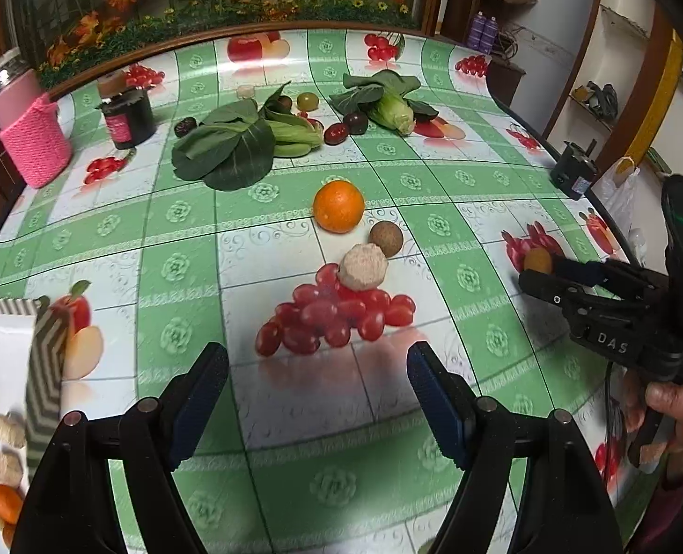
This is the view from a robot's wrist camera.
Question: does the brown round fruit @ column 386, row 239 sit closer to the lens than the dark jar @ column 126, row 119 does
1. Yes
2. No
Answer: 1

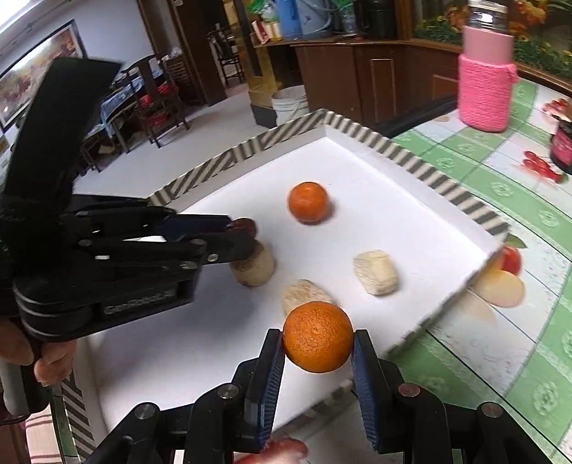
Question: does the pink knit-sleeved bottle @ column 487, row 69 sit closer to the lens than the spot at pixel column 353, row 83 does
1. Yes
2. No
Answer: 1

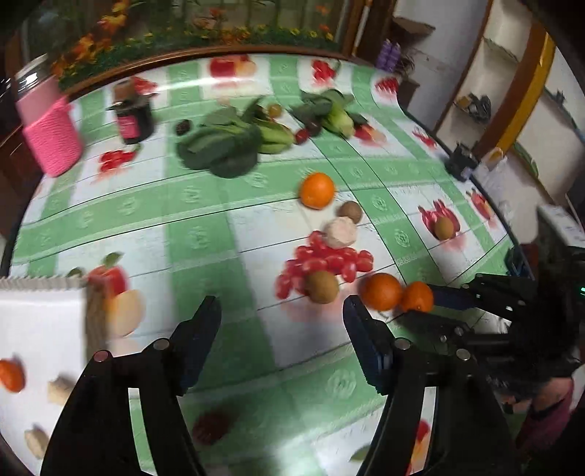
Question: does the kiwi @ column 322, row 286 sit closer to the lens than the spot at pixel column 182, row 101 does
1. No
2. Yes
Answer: 2

